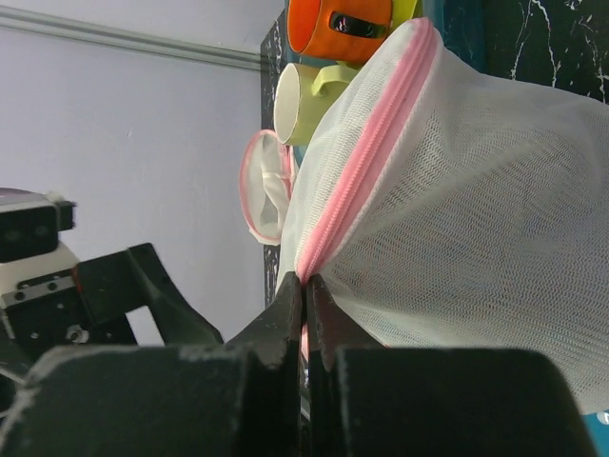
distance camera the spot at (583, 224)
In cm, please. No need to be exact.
14 centimetres
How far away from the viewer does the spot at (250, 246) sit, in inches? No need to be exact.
35 inches
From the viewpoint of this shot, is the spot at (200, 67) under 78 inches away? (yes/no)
Yes
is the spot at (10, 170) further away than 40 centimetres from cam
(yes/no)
Yes
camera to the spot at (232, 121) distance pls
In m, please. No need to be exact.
0.88 metres
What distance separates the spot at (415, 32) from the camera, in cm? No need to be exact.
12 centimetres
